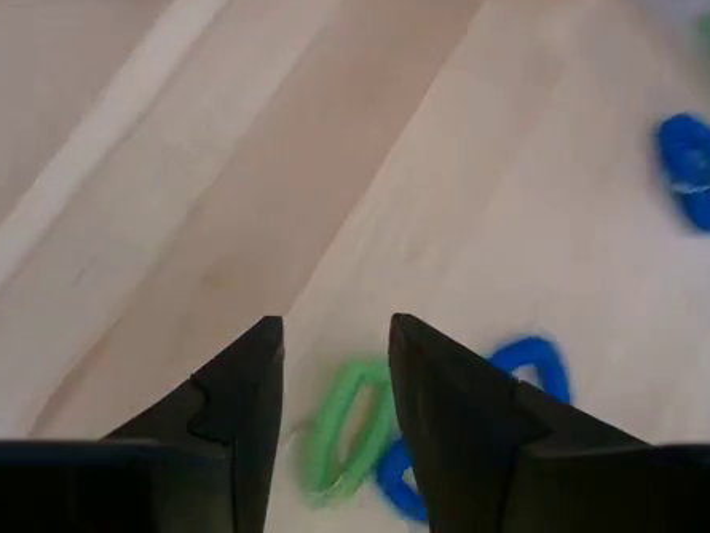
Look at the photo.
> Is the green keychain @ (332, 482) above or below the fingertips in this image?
Below
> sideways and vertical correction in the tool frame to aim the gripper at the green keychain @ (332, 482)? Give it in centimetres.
0.4 cm right, then 9.0 cm down
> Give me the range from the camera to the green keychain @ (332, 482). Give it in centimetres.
19.0 cm
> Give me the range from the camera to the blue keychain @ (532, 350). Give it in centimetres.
21.6 cm
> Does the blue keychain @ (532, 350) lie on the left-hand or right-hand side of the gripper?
Right
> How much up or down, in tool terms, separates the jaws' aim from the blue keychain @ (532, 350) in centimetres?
5.7 cm down
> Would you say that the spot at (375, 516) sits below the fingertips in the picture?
Yes
